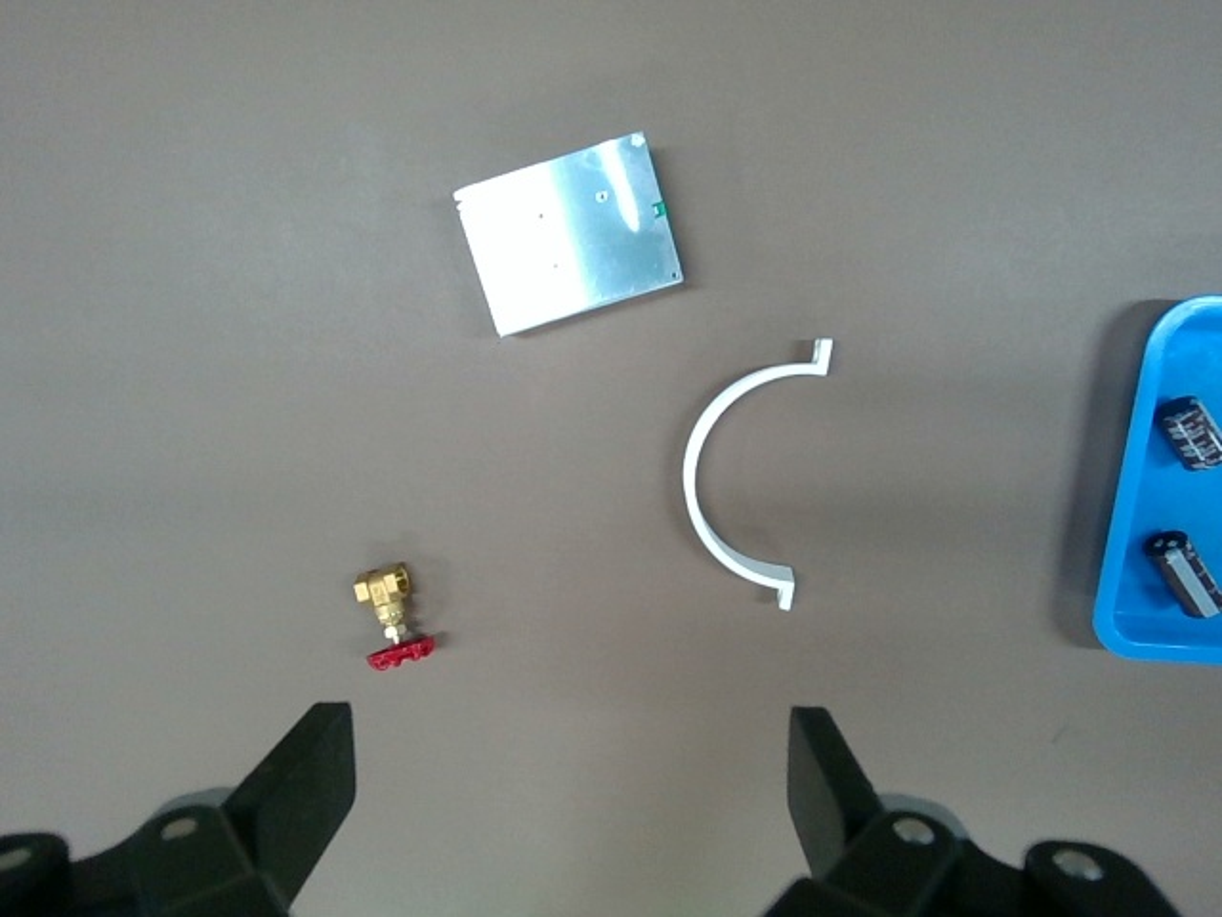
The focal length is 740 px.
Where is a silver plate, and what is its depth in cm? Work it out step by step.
Pixel: (569, 237)
Edge pixels: (476, 262), (662, 206)
Size in pixels = √((662 − 476)² + (262 − 206)²) = 194 px
Actual size ≈ 12.8 cm
Distance = focal length × actual size / size in pixels = 740 × 12.8 / 194 = 48.8 cm
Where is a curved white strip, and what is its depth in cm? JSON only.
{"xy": [770, 574], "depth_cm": 54.8}
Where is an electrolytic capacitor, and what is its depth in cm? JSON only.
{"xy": [1169, 549], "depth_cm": 53.1}
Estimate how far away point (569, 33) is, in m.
0.498
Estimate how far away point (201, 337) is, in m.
0.547
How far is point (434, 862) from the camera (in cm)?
63.3
